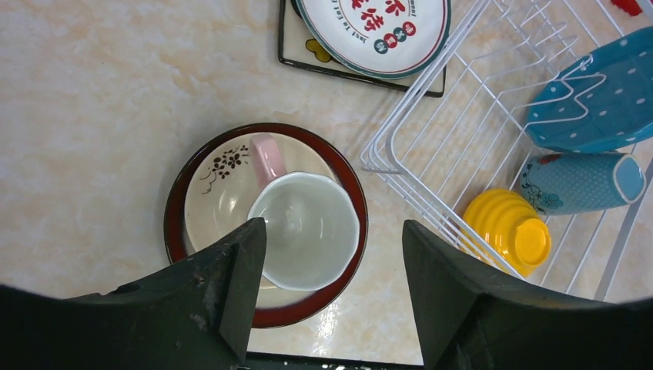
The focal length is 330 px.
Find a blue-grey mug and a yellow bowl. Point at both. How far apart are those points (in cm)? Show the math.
Blue-grey mug: at (572, 183), depth ≈ 38.2 cm
Yellow bowl: at (500, 215), depth ≈ 38.6 cm
Gap across the image ≈ 9.1 cm
Depth gap = 38.6 − 38.2 = 0.4 cm
Straight-line distance = √(gap across the image² + depth gap²) = √(9.1² + 0.4²) = 9.1 cm
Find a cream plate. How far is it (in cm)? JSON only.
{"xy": [223, 193], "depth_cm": 32.0}
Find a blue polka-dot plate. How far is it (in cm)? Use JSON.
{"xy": [591, 112], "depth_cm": 39.7}
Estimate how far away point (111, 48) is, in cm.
31.1
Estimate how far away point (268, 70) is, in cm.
36.1
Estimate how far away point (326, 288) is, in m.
0.350
